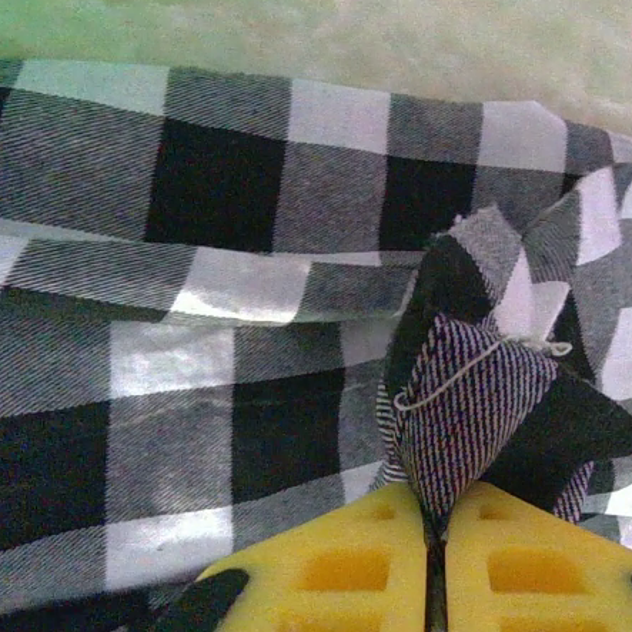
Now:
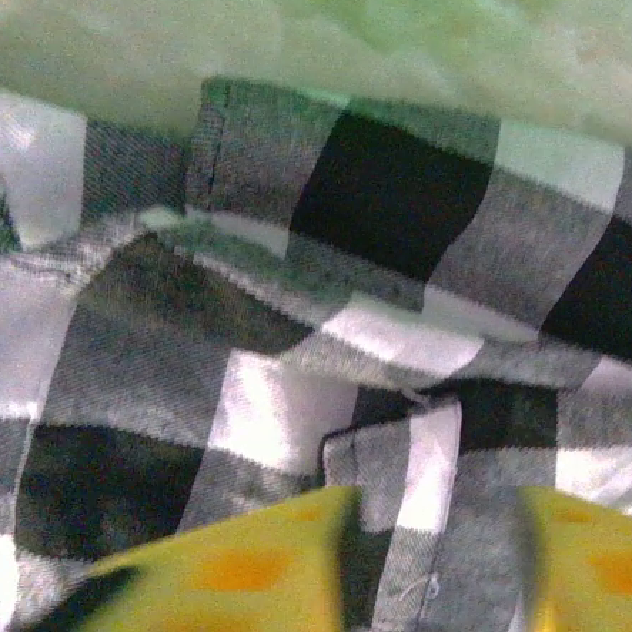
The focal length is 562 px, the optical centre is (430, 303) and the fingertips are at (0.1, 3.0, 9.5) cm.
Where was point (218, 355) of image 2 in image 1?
out of view
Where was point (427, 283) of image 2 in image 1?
out of view
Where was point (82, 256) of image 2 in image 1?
out of view
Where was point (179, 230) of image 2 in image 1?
out of view
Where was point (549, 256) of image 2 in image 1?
[108, 161]
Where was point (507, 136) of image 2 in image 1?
[29, 68]
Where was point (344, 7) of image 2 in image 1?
out of view
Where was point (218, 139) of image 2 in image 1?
out of view
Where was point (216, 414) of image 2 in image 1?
out of view
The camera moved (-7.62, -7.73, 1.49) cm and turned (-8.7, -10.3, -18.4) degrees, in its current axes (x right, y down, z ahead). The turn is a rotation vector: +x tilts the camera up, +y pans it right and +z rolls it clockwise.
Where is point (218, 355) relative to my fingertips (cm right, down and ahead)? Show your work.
Match in image 1: out of view, so can't triangulate
Depth by eye ≈ 14.5 cm
Right of the camera = (x − centre x) × depth ÷ focal length = (218 − 430) × 14.5 ÷ 562 = -5.5 cm
Down from the camera = (y − centre y) × depth ÷ focal length = (355 − 303) × 14.5 ÷ 562 = 1.3 cm
From the fingertips = (right, down, depth) − fingertips = (-5.5, 1.3, 14.5) − (0.1, 3.0, 9.5) = (-5.6, -1.7, 5.0) cm
Would the fingertips close on that exact spot? no
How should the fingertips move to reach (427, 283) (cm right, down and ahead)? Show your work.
Match in image 1: out of view, so can't triangulate
Depth by eye ≈ 15.2 cm
Right of the camera = (x − centre x) × depth ÷ focal length = (427 − 430) × 15.2 ÷ 562 = -0.1 cm
Down from the camera = (y − centre y) × depth ÷ focal length = (283 − 303) × 15.2 ÷ 562 = -0.5 cm
From the fingertips = (right, down, depth) − fingertips = (-0.1, -0.5, 15.2) − (0.1, 3.0, 9.5) = (-0.2, -3.5, 5.7) cm
Would the fingertips close on that exact spot? no
